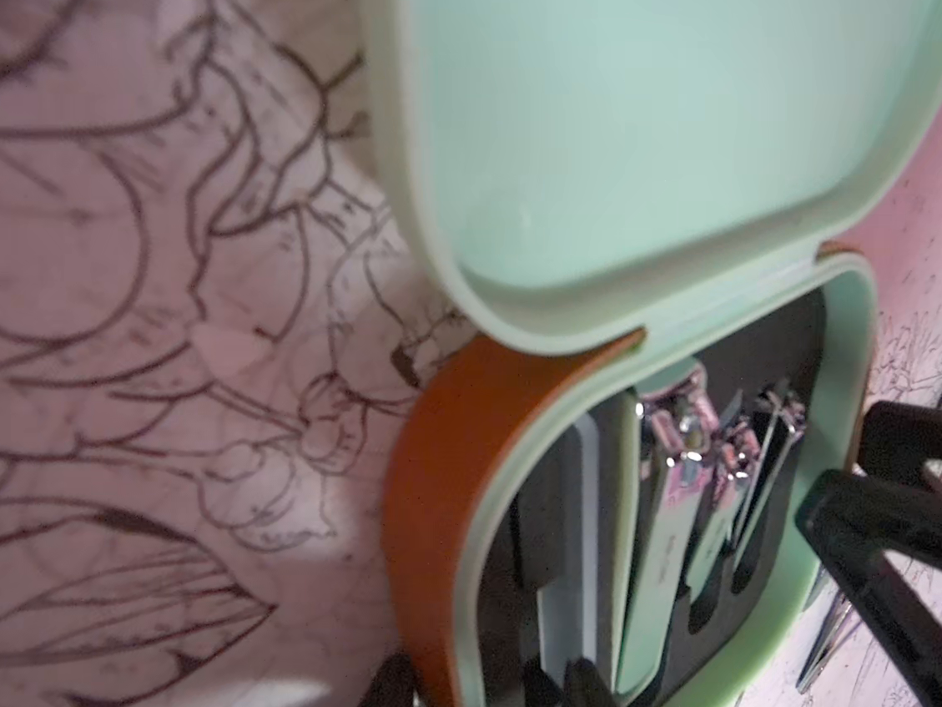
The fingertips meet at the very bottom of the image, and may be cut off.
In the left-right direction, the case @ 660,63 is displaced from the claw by 1.7 cm to the right.
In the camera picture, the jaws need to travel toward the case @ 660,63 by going up.
